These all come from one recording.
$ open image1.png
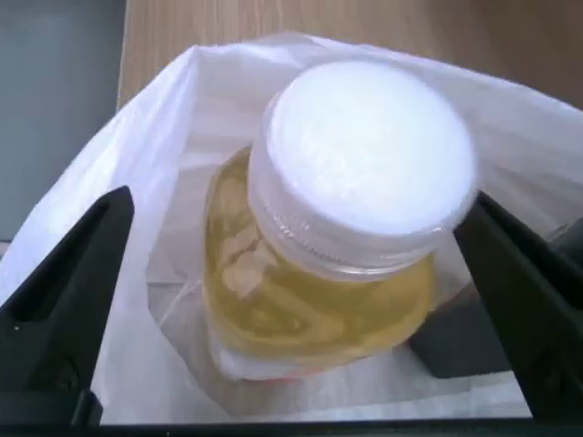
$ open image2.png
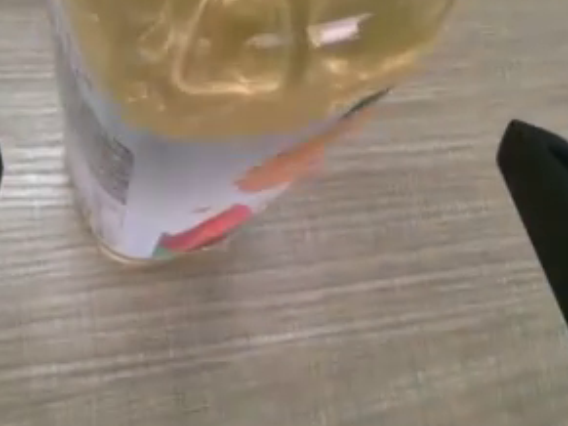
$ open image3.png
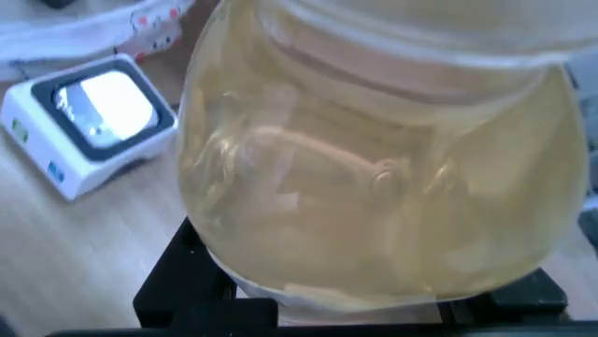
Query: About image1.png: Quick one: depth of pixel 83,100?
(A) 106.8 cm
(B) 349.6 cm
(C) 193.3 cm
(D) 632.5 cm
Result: (A) 106.8 cm
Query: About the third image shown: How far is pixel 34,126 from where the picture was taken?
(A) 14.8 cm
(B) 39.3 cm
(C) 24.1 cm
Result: (C) 24.1 cm
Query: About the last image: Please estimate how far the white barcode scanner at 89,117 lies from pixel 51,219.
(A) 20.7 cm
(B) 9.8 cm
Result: (B) 9.8 cm
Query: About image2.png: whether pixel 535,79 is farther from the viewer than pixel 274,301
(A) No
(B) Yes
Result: (B) Yes
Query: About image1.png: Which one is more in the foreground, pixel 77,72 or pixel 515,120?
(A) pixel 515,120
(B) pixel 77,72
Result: (A) pixel 515,120
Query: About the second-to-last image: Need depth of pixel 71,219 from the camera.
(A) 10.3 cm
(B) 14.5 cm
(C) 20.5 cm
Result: (C) 20.5 cm
